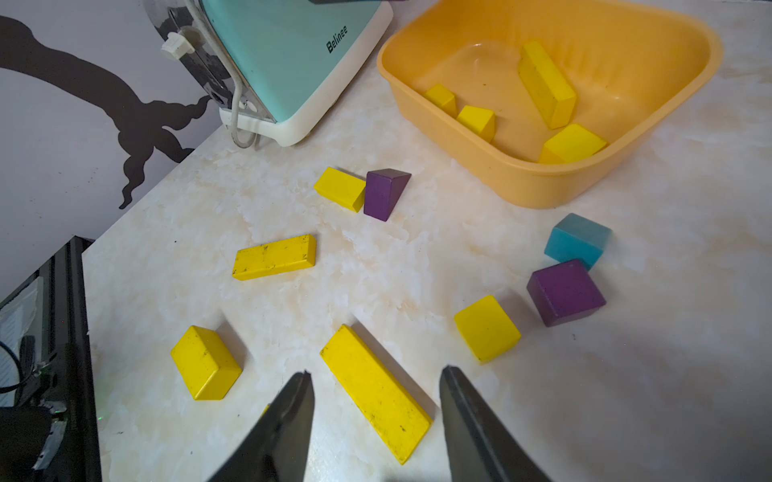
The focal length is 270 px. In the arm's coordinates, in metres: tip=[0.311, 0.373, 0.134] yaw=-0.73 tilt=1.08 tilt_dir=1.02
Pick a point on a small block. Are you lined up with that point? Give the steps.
Small block: at (398, 417)
Going straight down, the gripper lands at: (430, 405)
Error right in the image ~ -0.019 m
Error up in the image ~ -0.007 m
Image right, in the arm's axes = (cos(yaw), sin(yaw)) = (cos(-0.73), sin(-0.73)) = (0.745, -0.667)
Image up, in the arm's axes = (-sin(yaw), cos(yaw)) = (0.667, 0.745)
Move = error right * image right + error up * image up = -0.019 * (0.745, -0.667) + (-0.007) * (0.667, 0.745) = (-0.019, 0.007) m
Target = tip + move = (0.311, 0.373) + (-0.019, 0.007) = (0.292, 0.380) m
Distance to move = sqrt((-0.019)**2 + 0.007**2) = 0.02025 m
Lined up (within 0.02 m)? 0.02025 >= 0.02, so no
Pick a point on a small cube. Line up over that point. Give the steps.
Small cube: at (567, 297)
Going straight down, the gripper lands at: (430, 405)
Error right in the image ~ 0.095 m
Error up in the image ~ 0.051 m
Image right, in the arm's axes = (cos(yaw), sin(yaw)) = (cos(-0.73), sin(-0.73)) = (0.745, -0.667)
Image up, in the arm's axes = (-sin(yaw), cos(yaw)) = (0.667, 0.745)
Move = error right * image right + error up * image up = 0.095 * (0.745, -0.667) + 0.051 * (0.667, 0.745) = (0.105, -0.025) m
Target = tip + move = (0.311, 0.373) + (0.105, -0.025) = (0.416, 0.348) m
Distance to move = sqrt(0.105**2 + (-0.025)**2) = 0.108 m
Already lined up (within 0.02 m)? 0.108 >= 0.02, so no
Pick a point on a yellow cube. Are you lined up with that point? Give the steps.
Yellow cube: at (210, 370)
Going straight down, the gripper lands at: (430, 405)
Error right in the image ~ -0.174 m
Error up in the image ~ 0.022 m
Image right, in the arm's axes = (cos(yaw), sin(yaw)) = (cos(-0.73), sin(-0.73)) = (0.745, -0.667)
Image up, in the arm's axes = (-sin(yaw), cos(yaw)) = (0.667, 0.745)
Move = error right * image right + error up * image up = -0.174 * (0.745, -0.667) + 0.022 * (0.667, 0.745) = (-0.115, 0.132) m
Target = tip + move = (0.311, 0.373) + (-0.115, 0.132) = (0.196, 0.505) m
Distance to move = sqrt((-0.115)**2 + 0.132**2) = 0.175 m
Lined up (within 0.02 m)? 0.175 >= 0.02, so no
